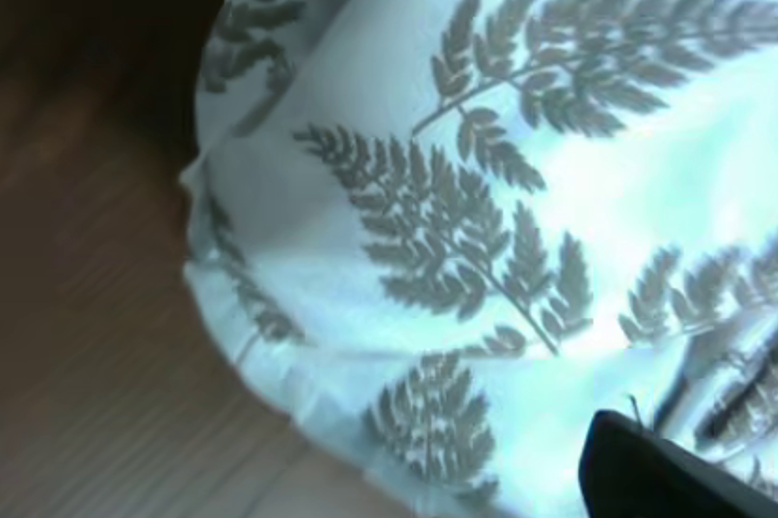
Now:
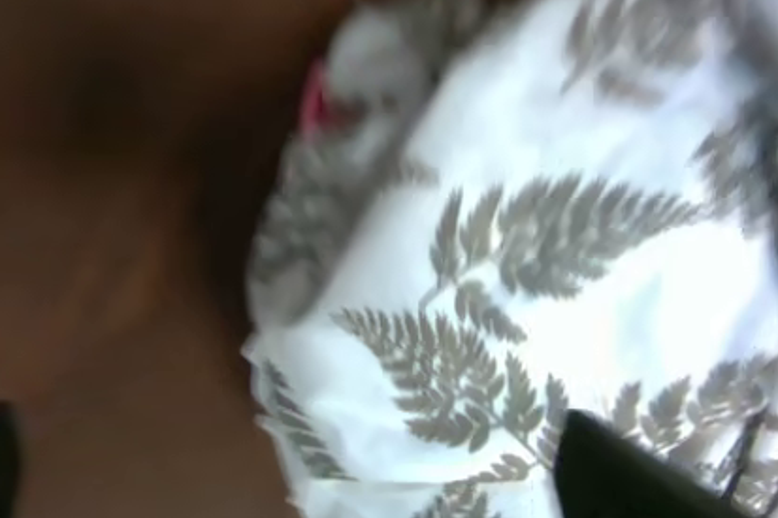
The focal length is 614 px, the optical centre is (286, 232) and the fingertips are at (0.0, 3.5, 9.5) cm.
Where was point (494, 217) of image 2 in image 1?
[522, 24]
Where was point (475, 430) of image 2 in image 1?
[467, 296]
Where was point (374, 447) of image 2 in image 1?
[340, 308]
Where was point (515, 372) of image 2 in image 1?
[524, 227]
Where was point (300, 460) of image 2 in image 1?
[245, 318]
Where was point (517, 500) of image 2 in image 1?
[506, 379]
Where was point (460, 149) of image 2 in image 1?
out of view
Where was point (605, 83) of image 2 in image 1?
out of view
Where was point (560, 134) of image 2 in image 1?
out of view
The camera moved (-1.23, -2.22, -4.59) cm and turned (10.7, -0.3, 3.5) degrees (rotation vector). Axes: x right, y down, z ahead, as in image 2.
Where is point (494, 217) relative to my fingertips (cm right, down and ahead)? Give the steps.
Match in image 1: (522, 24)
Lens distortion: small
With the camera's turn undone = (522, 24) rotated by (-10.7, 0.3, -3.5) degrees = (506, 132)
Parallax in y = 132 - 217 = -85 px
Pixels from centre = 132 - 232 = -100 px
Depth = (focal length * move down - pixels from centre * move ahead) / parallax = (614 * (-2.22) - (-100) * (-4.59)) / (-85) = (-1363.08 - 459) / (-85) = -1822.08 / (-85) = 21.4 cm
Right of the camera = (x - centre x) * depth / focal length = (494 - 286) * 21.4 / 614 = 7.2 cm
Down from the camera = (y - centre y) * depth / focal length = (217 - 232) * 21.4 / 614 = -0.5 cm
Offset = (right, down, depth) - fingertips = (7.2, -0.5, 21.4) - (0.0, 3.5, 9.5) = (7.2, -4.0, 11.9) cm
Between the fingers? no
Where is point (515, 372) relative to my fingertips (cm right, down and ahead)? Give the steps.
Match in image 1: (524, 227)
Lens distortion: small
With the camera's turn undone = (524, 227) rotated by (-10.7, 0.3, -3.5) degrees = (534, 328)
Parallax in y = 328 - 372 = -44 px
Pixels from centre = 328 - 232 = 96 px
Depth = (focal length * move down - pixels from centre * move ahead) / parallax = (614 * (-2.22) - 96 * (-4.59)) / (-44) = (-1363.08 - (-440.64)) / (-44) = -922.44 / (-44) = 21.0 cm
Right of the camera = (x - centre x) * depth / focal length = (515 - 286) * 21.0 / 614 = 7.8 cm
Down from the camera = (y - centre y) * depth / focal length = (372 - 232) * 21.0 / 614 = 4.8 cm
Offset = (right, down, depth) - fingertips = (7.8, 4.8, 21.0) - (0.0, 3.5, 9.5) = (7.8, 1.3, 11.5) cm
Between the fingers? no
